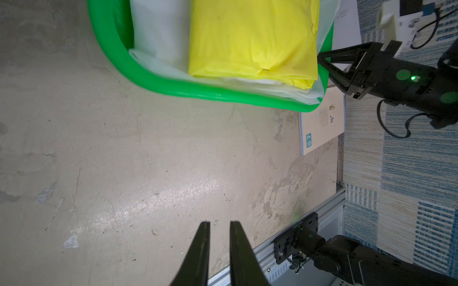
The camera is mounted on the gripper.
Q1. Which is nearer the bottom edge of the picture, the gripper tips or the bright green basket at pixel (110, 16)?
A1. The gripper tips.

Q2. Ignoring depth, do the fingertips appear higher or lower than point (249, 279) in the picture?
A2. Higher.

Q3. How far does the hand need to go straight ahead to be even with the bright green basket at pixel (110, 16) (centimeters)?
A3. 11 cm.

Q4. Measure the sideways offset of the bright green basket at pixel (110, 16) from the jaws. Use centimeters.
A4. Left 10 cm.

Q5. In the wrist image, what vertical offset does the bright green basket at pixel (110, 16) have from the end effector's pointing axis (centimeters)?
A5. Up 12 cm.

